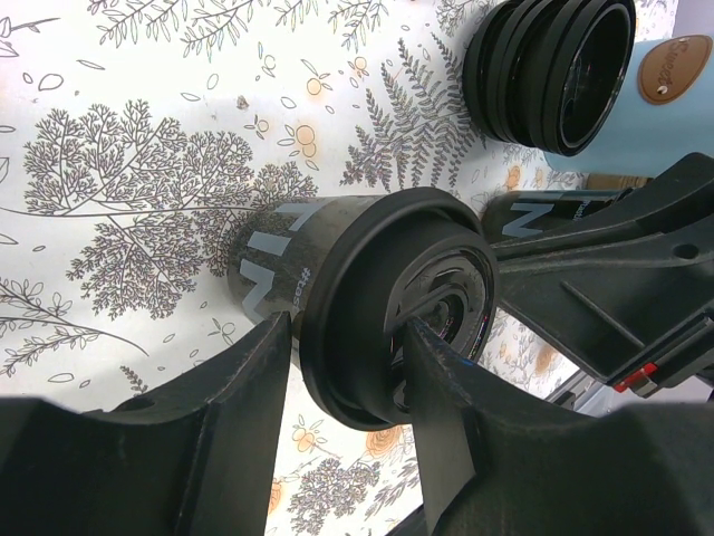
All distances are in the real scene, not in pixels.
Euclidean the spot at pixel (530,379)–the spot at pixel (632,303) ... 13.2 inches.
viewer distance to the spot at pixel (528,133) ... 10.7 inches.
the spot at pixel (267,102) ↔ the spot at pixel (194,326) distance ... 4.4 inches.
